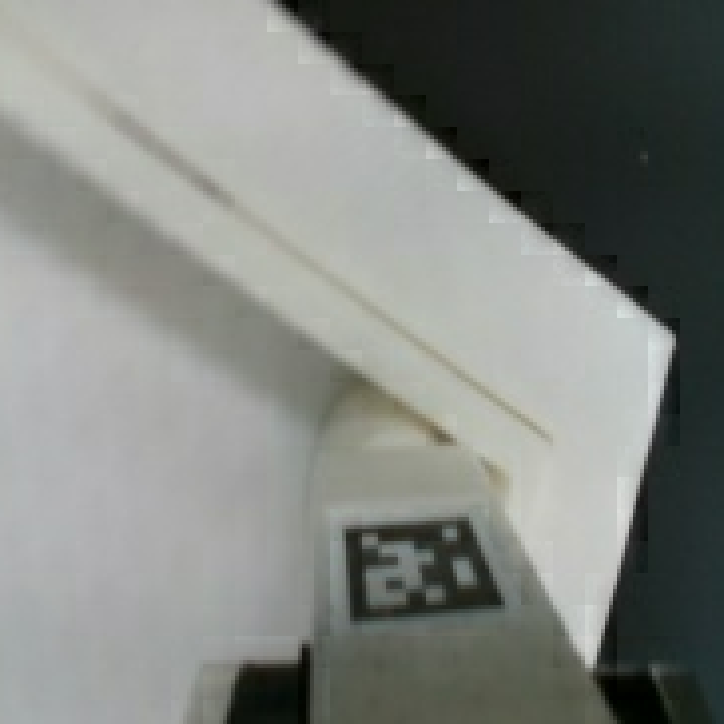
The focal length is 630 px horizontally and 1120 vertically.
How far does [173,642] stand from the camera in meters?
0.15

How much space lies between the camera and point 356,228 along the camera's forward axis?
0.380 feet

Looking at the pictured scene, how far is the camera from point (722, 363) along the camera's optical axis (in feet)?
0.52

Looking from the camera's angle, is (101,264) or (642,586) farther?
(642,586)

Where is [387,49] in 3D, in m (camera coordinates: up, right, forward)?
(0.039, 0.006, 0.141)

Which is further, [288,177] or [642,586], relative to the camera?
[642,586]

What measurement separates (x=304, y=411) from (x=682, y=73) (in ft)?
0.33

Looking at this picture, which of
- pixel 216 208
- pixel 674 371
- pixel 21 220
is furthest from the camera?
pixel 674 371

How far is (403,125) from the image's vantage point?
115 mm

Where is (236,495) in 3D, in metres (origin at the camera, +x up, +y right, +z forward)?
(-0.017, -0.029, 0.145)

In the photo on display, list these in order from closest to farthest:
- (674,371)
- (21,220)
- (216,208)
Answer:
1. (216,208)
2. (21,220)
3. (674,371)

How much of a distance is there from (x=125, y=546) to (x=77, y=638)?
0.02m

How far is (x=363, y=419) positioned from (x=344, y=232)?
0.02m

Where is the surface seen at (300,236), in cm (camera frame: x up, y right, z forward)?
(1.3, -1.1, 11.5)

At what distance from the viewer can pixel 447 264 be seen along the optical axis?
0.12 metres

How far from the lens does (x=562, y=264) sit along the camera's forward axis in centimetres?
12.1

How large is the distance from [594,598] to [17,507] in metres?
0.12

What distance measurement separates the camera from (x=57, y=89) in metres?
0.11

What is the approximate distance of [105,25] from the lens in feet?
0.35

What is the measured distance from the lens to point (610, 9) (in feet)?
0.48

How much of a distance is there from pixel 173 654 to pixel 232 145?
73mm

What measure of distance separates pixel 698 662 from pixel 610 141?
8.5 centimetres

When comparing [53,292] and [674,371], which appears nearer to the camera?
[53,292]
